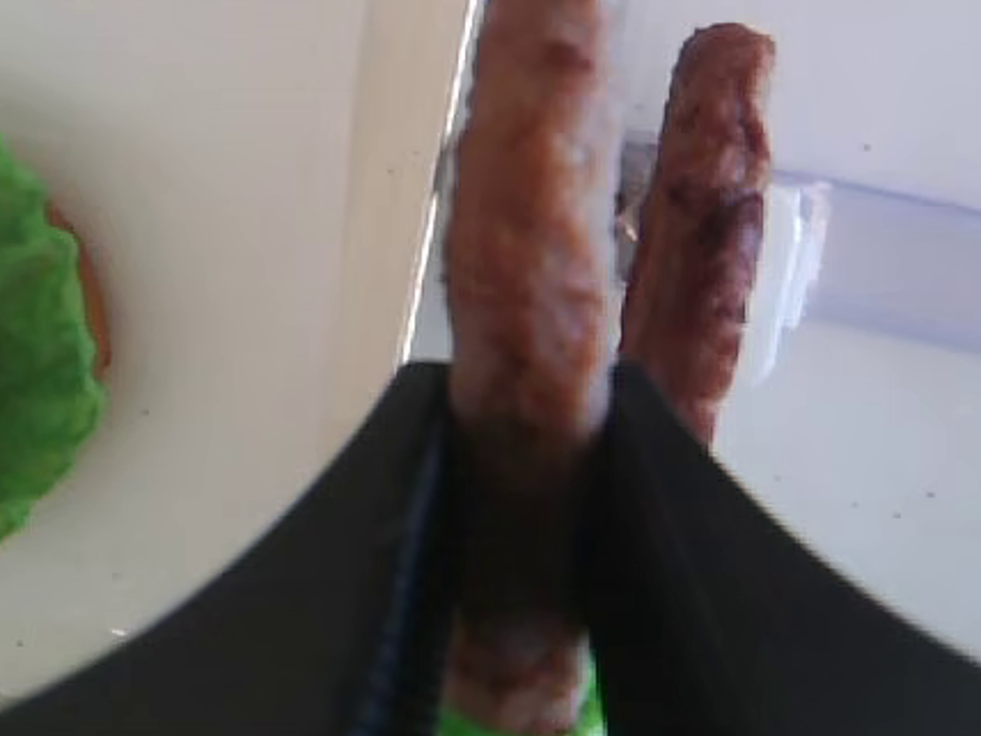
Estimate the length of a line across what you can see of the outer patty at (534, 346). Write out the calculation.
Real size ≈ 1.4 cm
Opposite edges: (455, 343), (611, 349)
Apparent size = √((611 - 455)² + (349 - 343)²) = 156 px
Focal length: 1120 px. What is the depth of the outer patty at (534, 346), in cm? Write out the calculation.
Distance = focal length · real size / apparent size = 1120 · 1.4 / 156 = 10.1 cm
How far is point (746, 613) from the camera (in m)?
0.072
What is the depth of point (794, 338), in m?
0.267
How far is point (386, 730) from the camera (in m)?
0.065
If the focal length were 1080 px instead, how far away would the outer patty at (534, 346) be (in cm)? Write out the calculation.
Distance = focal length · real size / apparent size = 1080 · 1.4 / 156 = 9.7 cm
